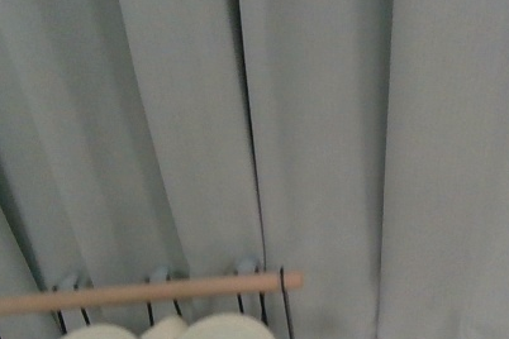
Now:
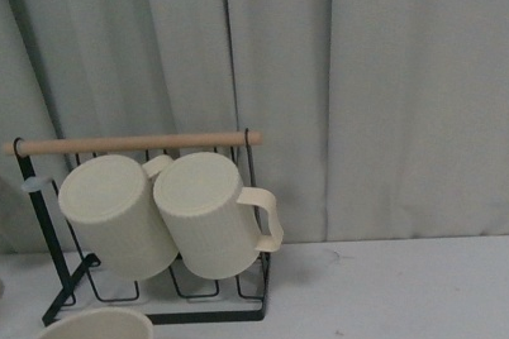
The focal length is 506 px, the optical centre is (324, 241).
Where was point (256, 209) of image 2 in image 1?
out of view
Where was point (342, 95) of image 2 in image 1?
[402, 206]
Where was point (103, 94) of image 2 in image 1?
[85, 222]
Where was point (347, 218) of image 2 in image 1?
out of view
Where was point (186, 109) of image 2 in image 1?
[197, 234]
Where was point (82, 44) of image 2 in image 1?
[54, 165]
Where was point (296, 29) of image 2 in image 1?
[342, 128]
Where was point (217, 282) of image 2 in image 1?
out of view
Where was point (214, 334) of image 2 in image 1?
out of view
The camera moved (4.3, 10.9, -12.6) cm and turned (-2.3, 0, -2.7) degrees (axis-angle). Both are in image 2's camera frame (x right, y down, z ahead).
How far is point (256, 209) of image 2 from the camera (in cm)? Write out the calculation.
In image 1: out of view, so can't triangulate
Depth ≈ 48.8 cm
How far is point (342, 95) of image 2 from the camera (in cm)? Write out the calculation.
In image 1: (402, 206)
Lens distortion: small
Corrected for the turn = (402, 206) rotated by (2.3, 0, 2.7) degrees = (404, 189)
Parallax in y = 189 - 95 = 94 px
Pixels from centre = 189 - 241 = -52 px
Depth = (focal length · move down - pixels from centre · move ahead) / parallax = (506 · 10.9 - (-52) · (-12.6)) / 94 = (5515.4 - 655.2) / 94 = 4860.2 / 94 = 51.7 cm
